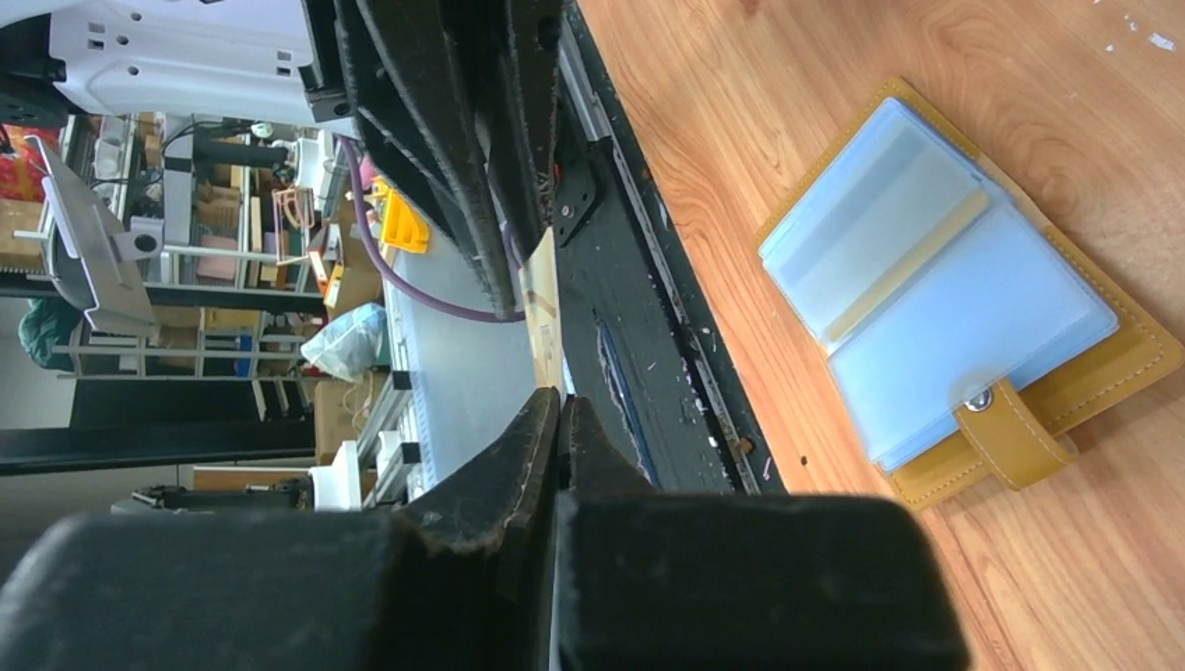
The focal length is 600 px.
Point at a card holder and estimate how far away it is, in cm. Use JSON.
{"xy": [952, 306], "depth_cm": 21.7}
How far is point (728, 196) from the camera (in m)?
0.346
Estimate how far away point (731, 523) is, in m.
0.033
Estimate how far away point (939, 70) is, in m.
0.247
